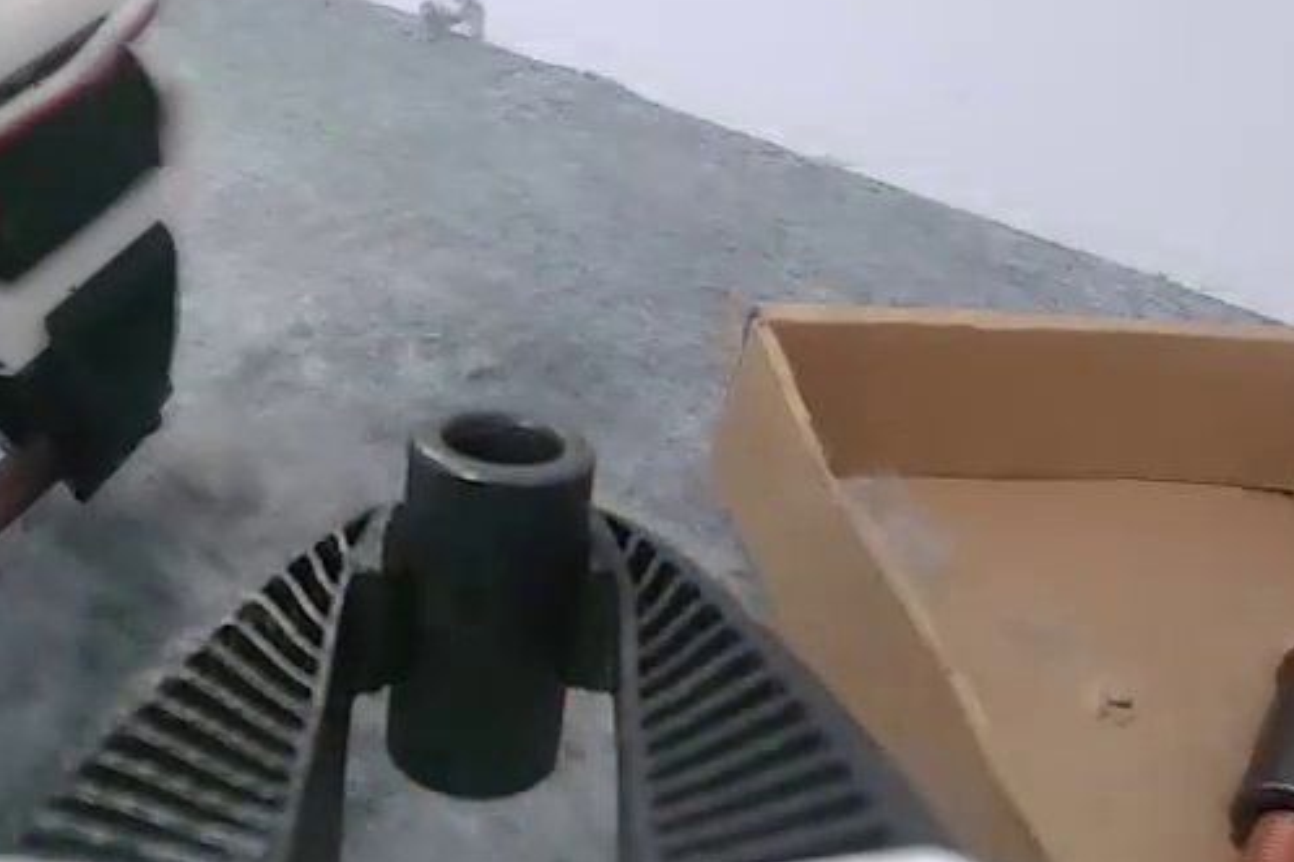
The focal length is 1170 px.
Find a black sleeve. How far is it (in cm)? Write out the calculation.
Location: (490, 628)
Edges: (474, 797), (523, 420)
Size in the image = √((523 - 474)² + (797 - 420)²) = 380 px
Actual size ≈ 3.7 cm
Depth = focal length · actual size / size in the image = 1170 · 3.7 / 380 = 11.4 cm
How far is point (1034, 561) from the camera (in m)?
0.238
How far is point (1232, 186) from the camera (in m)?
0.362
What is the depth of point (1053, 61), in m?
0.378
